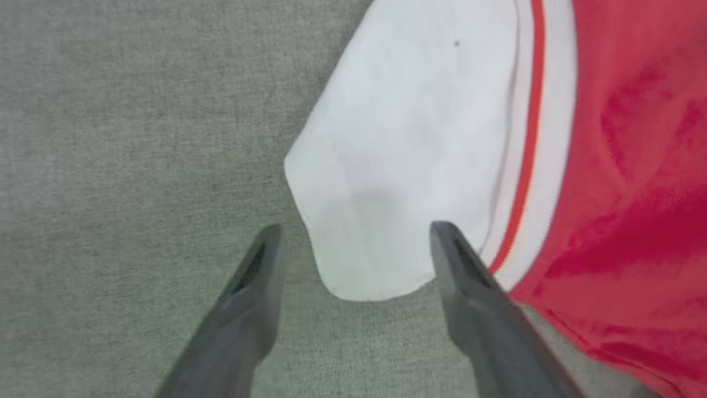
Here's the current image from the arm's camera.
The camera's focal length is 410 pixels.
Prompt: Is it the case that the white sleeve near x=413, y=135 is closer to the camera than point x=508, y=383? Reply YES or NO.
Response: NO.

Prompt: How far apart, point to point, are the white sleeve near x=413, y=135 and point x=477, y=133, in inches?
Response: 1 in.

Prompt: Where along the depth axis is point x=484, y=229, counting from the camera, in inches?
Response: 6 in.

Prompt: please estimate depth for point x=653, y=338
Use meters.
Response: 0.15 m.

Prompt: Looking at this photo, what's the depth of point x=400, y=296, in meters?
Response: 0.16 m.

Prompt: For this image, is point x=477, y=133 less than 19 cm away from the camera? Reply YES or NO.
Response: YES.

